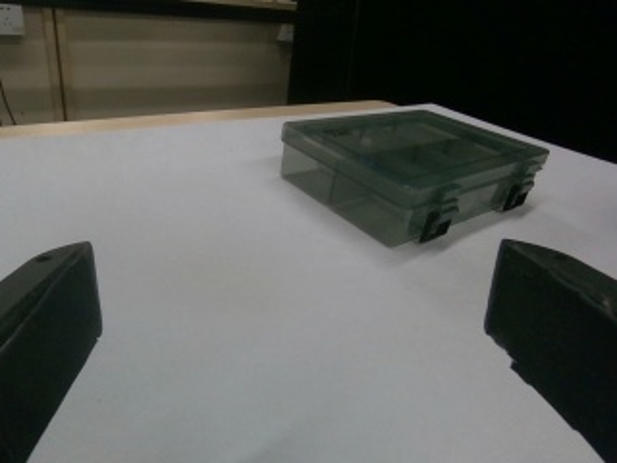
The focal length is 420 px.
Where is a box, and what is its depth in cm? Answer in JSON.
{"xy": [376, 186], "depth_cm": 27.7}
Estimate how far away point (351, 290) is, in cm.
24.2
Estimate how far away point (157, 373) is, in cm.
17.8
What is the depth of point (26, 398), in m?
0.07
